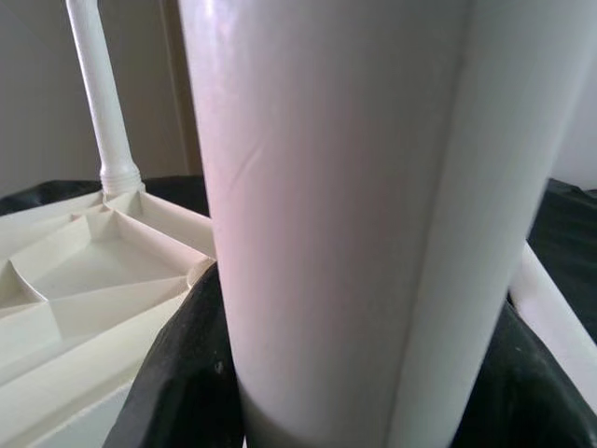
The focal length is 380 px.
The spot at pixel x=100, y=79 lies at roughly 42.5 cm from the camera.
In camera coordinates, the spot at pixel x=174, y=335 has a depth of 6.3 cm.
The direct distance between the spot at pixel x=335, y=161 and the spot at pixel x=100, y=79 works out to 46.5 cm.
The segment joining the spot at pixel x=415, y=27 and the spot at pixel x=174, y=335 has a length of 5.7 cm.
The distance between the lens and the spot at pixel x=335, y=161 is 4.9 cm.
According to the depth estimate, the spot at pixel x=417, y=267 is 5.4 cm from the camera.
